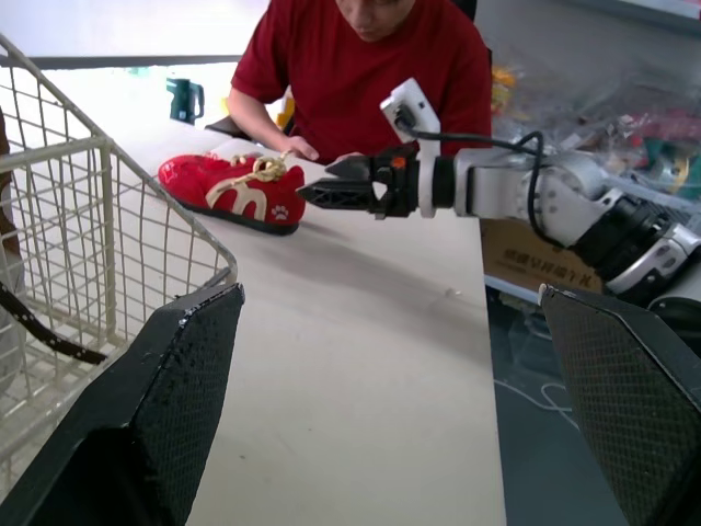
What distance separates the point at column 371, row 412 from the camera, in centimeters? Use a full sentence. The point at column 371, row 412 sits 28.0 centimeters from the camera.
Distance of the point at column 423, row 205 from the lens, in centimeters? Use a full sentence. The distance from the camera to the point at column 423, row 205 is 39.6 centimeters.
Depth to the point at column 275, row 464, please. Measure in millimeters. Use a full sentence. The camera sees the point at column 275, row 464 at a depth of 232 millimeters.
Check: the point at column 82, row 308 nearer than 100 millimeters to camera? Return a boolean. False
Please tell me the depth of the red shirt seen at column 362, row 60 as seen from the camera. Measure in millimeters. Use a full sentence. From the viewpoint of this photo, the red shirt seen at column 362, row 60 is 879 millimeters away.
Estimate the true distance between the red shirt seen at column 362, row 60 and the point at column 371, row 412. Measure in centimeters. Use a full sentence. The distance from the red shirt seen at column 362, row 60 to the point at column 371, row 412 is 78.8 centimeters.
